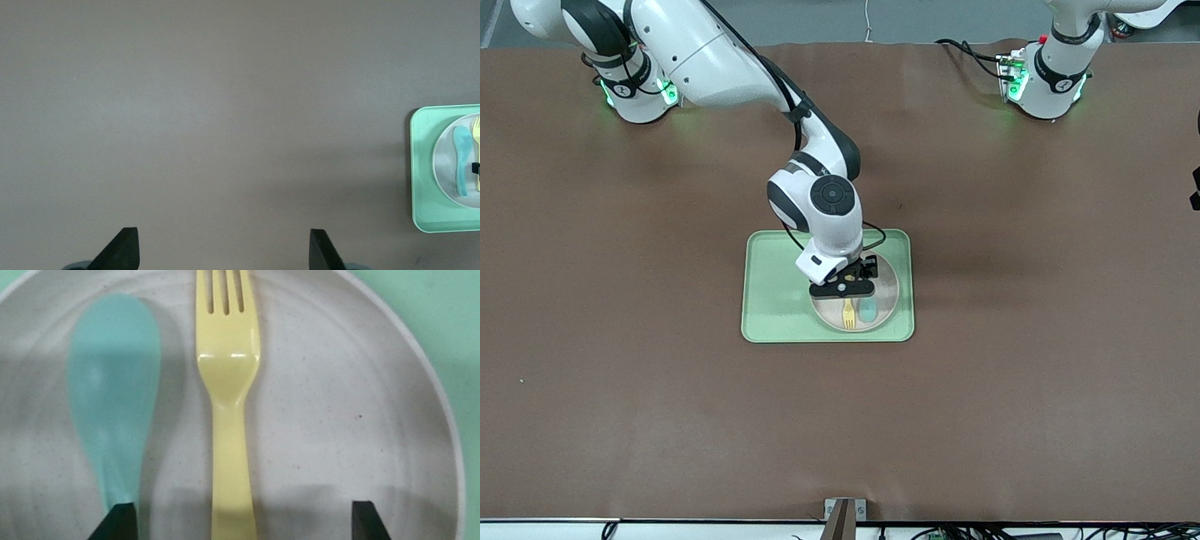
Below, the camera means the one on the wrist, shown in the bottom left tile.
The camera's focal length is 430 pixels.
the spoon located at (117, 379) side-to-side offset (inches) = 1.8 to the left
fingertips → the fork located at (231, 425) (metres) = 0.035
